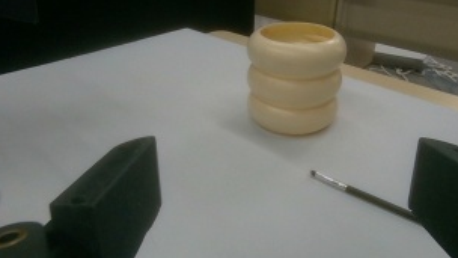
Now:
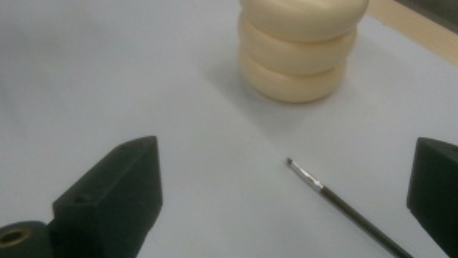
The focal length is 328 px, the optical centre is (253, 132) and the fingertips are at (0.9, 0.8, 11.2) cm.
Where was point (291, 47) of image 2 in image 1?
[294, 85]
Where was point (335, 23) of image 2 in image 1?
[326, 62]
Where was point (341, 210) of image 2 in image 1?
[368, 201]
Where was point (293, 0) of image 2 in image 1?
[290, 48]
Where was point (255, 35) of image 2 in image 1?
[263, 81]
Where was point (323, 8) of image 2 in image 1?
[314, 51]
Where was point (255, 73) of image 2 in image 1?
[266, 113]
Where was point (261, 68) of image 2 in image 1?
[270, 108]
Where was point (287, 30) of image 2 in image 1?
[289, 70]
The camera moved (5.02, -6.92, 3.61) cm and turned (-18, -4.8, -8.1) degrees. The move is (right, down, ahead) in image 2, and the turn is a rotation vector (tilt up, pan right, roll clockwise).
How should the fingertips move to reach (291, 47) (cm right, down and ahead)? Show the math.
In image 1: (294, 85)
Lens distortion: small
Corrected for the turn = (294, 85) rotated by (18, 4.8, 8.1) degrees = (343, -21)
Parallax in y = -21 - 47 = -68 px
Pixels from centre = -21 - 132 = -153 px
Depth = (focal length * move down - pixels from centre * move ahead) / parallax = (328 * (-6.92) - (-153) * 3.61) / (-68) = (-2269.76 - (-552.33)) / (-68) = -1717.43 / (-68) = 25.3 cm
Right of the camera = (x - centre x) * depth / focal length = (291 - 253) * 25.3 / 328 = 2.9 cm
Down from the camera = (y - centre y) * depth / focal length = (47 - 132) * 25.3 / 328 = -6.6 cm
Offset = (right, down, depth) - fingertips = (2.9, -6.6, 25.3) - (0.9, 0.8, 11.2) = (2.0, -7.4, 14.1) cm
If I closed now, would that point be between the fingertips? no
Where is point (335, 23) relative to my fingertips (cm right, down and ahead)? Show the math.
In image 1: (326, 62)
Lens distortion: small
Corrected for the turn = (326, 62) rotated by (18, 4.8, 8.1) degrees = (385, -45)
Parallax in y = -45 - 23 = -68 px
Pixels from centre = -45 - 132 = -177 px
Depth = (focal length * move down - pixels from centre * move ahead) / parallax = (328 * (-6.92) - (-177) * 3.61) / (-68) = (-2269.76 - (-638.97)) / (-68) = -1630.79 / (-68) = 24.0 cm
Right of the camera = (x - centre x) * depth / focal length = (335 - 253) * 24.0 / 328 = 6.0 cm
Down from the camera = (y - centre y) * depth / focal length = (23 - 132) * 24.0 / 328 = -8.0 cm
Offset = (right, down, depth) - fingertips = (6.0, -8.0, 24.0) - (0.9, 0.8, 11.2) = (5.1, -8.8, 12.8) cm
If I closed now, would that point be between the fingertips? no
